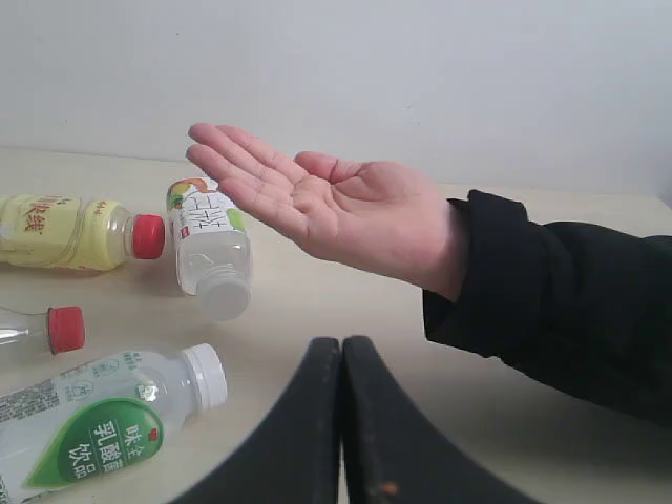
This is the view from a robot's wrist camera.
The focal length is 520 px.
Operator: Tell me which way, left or right, the TCP should go for the bottle @ [101, 417].
Robot: Left.
Operator: By how much should the gripper move forward to bring its tips level with the bottle @ [101, 417]?
Robot: Roughly 4.7 inches.
Operator: How far is the bottle @ [101, 417] from the tool's pointing line, up or down, in the wrist camera image?
Robot: 4.4 inches down.
